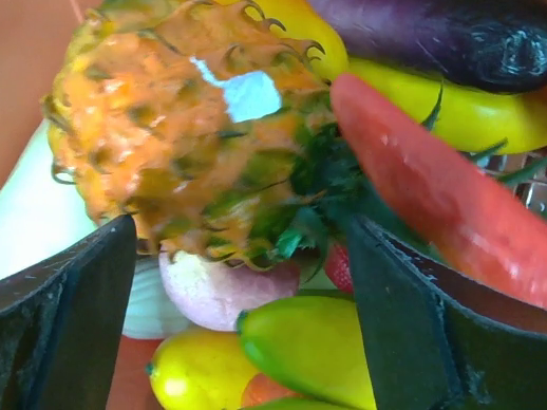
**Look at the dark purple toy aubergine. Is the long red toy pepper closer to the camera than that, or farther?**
closer

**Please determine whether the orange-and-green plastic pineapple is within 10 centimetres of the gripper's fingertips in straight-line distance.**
yes

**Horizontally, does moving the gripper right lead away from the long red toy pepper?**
no

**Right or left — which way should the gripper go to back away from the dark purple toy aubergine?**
left

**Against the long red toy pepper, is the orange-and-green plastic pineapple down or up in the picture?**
up

